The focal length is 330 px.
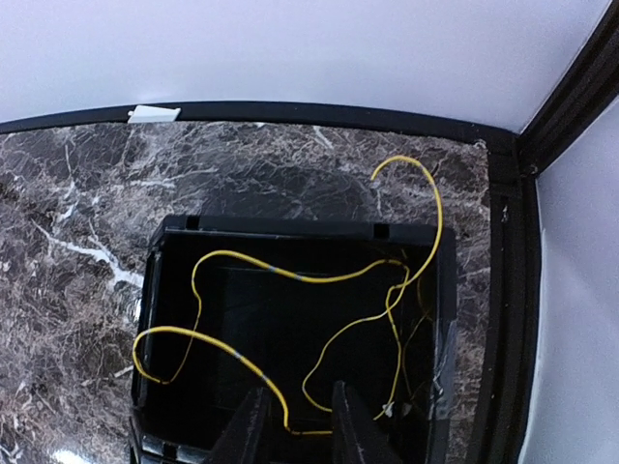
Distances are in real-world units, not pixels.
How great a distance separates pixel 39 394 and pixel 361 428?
1.016 feet

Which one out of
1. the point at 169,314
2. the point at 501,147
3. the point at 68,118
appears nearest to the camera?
the point at 169,314

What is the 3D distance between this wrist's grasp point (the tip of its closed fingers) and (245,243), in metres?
0.09

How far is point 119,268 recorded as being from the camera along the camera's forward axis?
9.43 inches

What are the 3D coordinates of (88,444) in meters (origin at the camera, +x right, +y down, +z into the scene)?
(-0.176, 0.175, 0.197)

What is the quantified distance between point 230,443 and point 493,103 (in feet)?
0.97

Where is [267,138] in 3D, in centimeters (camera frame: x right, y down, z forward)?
(-2.7, -7.5, 25.8)

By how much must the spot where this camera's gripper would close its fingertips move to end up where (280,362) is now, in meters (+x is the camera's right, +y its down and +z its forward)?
(-0.013, 0.033, 0.111)

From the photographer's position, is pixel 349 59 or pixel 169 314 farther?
pixel 349 59

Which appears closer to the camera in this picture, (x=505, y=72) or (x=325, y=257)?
(x=325, y=257)

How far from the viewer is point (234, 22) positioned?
20.7 cm

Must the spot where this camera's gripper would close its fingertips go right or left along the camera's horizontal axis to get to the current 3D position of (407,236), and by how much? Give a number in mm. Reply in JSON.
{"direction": "right", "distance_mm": 47}

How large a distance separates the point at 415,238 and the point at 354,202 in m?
0.10

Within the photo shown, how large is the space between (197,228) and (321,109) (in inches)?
7.15

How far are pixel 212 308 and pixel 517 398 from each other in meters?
0.26

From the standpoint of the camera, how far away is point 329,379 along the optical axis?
19.7cm

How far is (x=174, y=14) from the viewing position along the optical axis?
200 mm

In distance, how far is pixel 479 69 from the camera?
0.21 m

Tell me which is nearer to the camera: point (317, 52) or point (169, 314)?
point (169, 314)

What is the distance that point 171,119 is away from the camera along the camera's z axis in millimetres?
300

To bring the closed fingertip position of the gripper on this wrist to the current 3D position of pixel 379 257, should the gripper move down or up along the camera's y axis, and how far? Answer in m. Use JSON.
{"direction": "up", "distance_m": 0.040}

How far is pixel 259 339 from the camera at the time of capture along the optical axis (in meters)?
0.21

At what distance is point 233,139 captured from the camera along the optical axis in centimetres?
26.2

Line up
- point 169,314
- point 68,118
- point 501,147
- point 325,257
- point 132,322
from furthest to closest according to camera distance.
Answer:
point 68,118 → point 501,147 → point 132,322 → point 169,314 → point 325,257

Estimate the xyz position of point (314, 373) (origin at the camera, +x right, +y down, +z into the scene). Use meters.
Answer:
(0.009, 0.090, 0.199)

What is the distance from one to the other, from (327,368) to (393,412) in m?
0.05

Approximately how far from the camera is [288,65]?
24.6 centimetres
